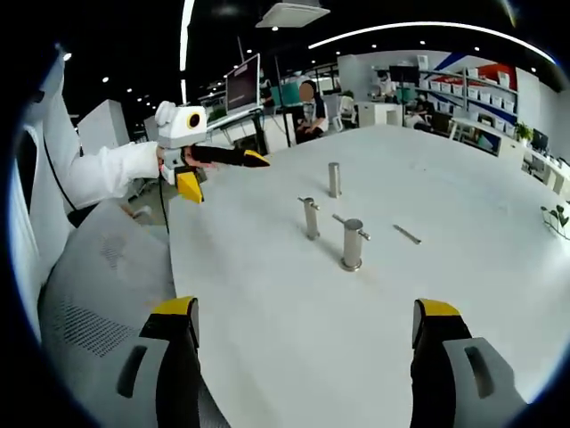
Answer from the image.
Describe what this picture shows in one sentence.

A wide-angle view from a gripper shows metal cylinders and thin rods on a white table in an office, with another gripper at the left and people in the background.

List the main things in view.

Metal cylinders, thin metal rods, white table, grippers, monitor, people, shelves, plants

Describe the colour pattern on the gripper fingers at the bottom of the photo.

Black and grey with yellow tips

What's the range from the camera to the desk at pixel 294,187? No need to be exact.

It's about 412 mm away.

